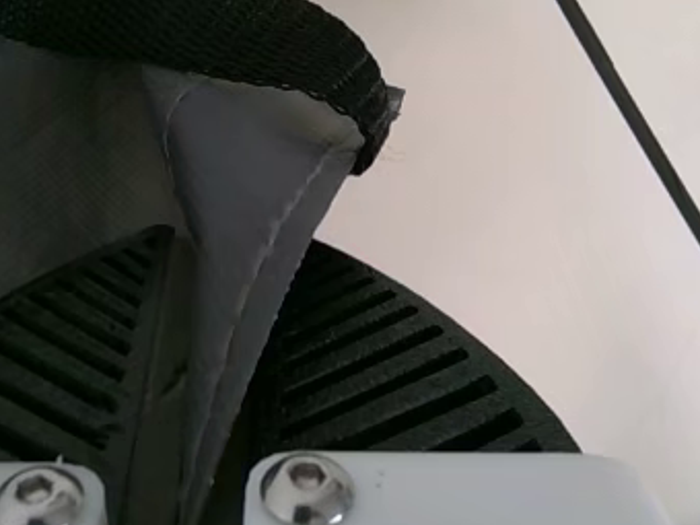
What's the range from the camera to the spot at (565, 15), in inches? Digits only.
21.5
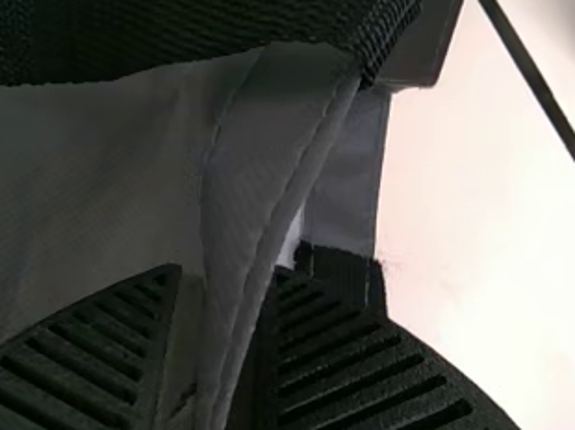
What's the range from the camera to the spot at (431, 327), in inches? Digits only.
17.1
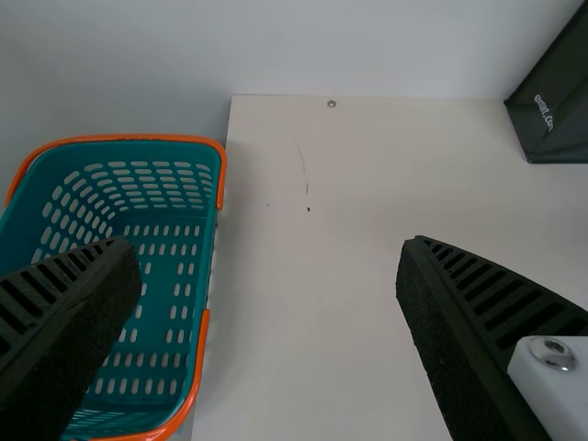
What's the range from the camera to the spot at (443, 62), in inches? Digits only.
21.8
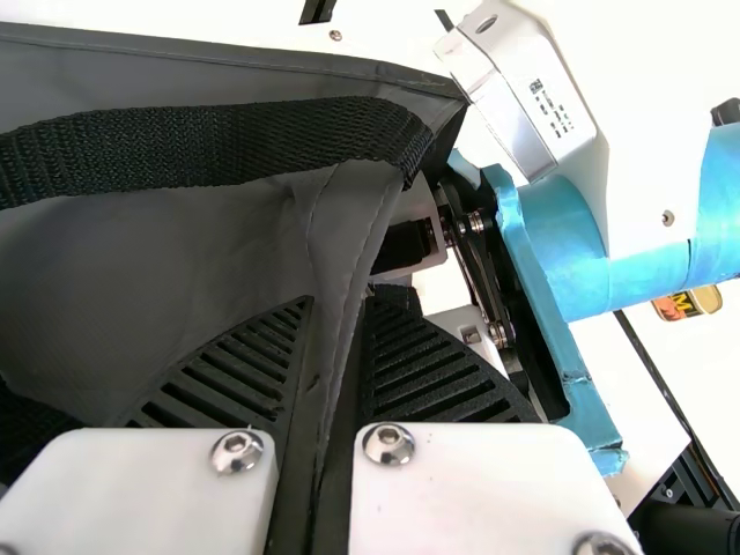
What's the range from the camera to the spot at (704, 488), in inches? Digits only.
19.8
